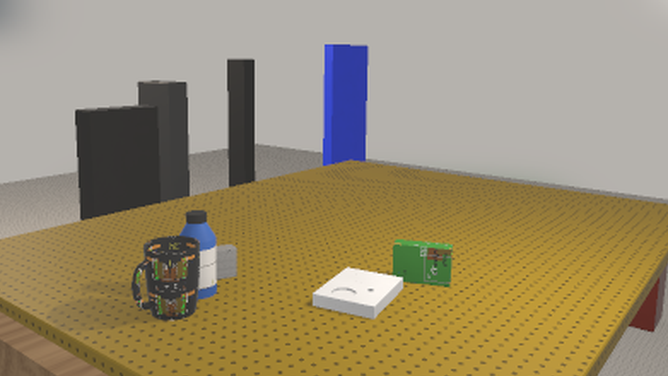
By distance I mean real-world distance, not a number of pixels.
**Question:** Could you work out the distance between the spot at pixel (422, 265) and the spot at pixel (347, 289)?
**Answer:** ~136 millimetres

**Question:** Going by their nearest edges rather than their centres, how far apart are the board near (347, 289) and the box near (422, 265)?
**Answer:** ~24 millimetres

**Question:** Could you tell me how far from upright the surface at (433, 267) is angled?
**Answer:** ~0°

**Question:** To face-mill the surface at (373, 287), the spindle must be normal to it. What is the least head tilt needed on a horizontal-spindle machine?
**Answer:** ~90°

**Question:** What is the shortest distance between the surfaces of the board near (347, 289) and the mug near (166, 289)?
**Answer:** ~158 millimetres

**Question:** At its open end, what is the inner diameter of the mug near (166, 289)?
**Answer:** ~71 millimetres

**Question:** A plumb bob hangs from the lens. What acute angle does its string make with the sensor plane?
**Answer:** ~13°

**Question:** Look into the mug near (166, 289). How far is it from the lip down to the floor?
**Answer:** ~93 millimetres

